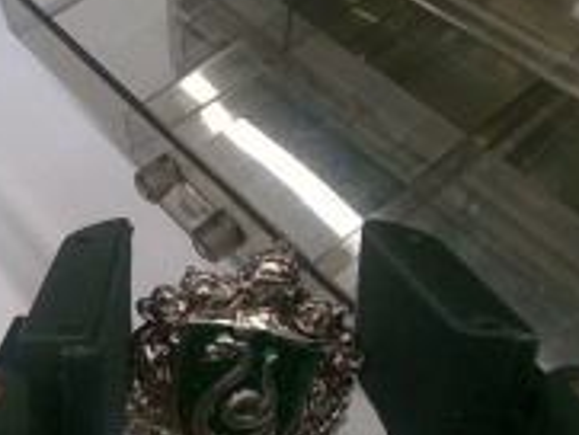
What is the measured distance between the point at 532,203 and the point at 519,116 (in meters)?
0.025

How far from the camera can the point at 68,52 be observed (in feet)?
0.669

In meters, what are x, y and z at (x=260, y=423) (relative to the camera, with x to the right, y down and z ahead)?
(-0.004, 0.026, 0.087)

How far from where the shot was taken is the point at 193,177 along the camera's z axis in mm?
182

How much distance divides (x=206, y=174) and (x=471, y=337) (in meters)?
0.113

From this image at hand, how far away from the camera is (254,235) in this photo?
173mm

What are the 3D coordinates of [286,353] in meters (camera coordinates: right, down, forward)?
(-0.001, 0.017, 0.089)

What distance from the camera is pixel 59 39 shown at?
0.203m

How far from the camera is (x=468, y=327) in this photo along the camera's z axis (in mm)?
73

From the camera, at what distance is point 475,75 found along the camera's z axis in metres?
0.224

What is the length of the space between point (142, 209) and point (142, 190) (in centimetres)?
9.7

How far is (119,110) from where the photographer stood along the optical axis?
0.197 metres

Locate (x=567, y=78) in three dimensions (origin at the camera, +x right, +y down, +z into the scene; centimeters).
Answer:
(7.3, -3.7, 20.1)

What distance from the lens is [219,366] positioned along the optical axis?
0.280 feet

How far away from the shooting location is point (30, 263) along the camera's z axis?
26.3cm
